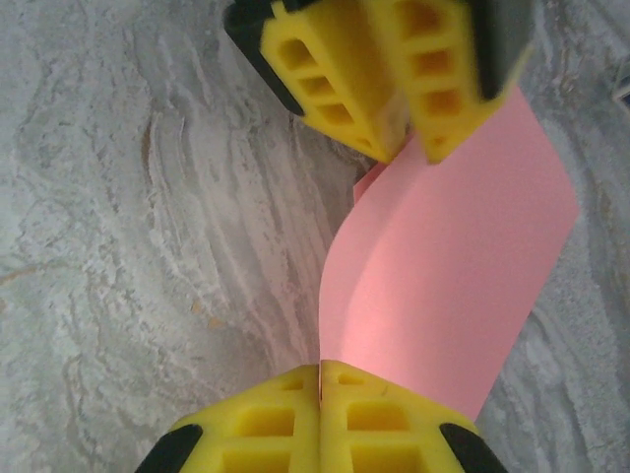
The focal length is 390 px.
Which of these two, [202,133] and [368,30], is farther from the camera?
[202,133]

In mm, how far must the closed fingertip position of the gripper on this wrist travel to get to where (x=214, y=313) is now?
47

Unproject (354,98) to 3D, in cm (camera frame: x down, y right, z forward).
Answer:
(-4.0, 1.1, 11.0)

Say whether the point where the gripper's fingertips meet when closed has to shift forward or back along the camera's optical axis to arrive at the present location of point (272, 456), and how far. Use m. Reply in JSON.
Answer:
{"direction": "back", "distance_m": 0.035}

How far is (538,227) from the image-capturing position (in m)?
0.19

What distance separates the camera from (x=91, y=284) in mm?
112

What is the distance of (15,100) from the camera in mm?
119

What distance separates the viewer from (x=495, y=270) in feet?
0.53

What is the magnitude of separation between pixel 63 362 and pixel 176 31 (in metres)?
0.12

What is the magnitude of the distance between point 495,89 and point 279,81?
0.06m

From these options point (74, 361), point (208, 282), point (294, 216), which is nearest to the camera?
point (74, 361)

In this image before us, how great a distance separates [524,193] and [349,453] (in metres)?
0.17

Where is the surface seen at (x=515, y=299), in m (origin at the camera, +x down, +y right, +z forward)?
(0.027, 0.087, 0.168)

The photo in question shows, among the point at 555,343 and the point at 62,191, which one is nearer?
the point at 62,191

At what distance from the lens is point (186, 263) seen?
12.5 centimetres

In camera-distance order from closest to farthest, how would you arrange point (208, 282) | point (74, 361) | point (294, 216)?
1. point (74, 361)
2. point (208, 282)
3. point (294, 216)

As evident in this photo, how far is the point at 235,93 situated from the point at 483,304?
13.1 cm

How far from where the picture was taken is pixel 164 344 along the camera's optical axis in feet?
0.38

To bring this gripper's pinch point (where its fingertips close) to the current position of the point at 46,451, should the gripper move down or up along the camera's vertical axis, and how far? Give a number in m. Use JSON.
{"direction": "down", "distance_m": 0.019}

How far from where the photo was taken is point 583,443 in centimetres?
16.9

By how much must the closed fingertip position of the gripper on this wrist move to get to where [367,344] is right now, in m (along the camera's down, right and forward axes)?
(-0.002, 0.015, 0.026)

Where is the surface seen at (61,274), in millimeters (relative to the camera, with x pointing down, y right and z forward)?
(11, -74, 110)

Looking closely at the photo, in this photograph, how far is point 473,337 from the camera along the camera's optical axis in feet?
0.49

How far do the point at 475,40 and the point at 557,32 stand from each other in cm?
26.8

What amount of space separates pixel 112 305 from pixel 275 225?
0.06 metres

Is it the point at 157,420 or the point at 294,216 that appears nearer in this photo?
the point at 157,420

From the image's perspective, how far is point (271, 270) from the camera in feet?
0.45
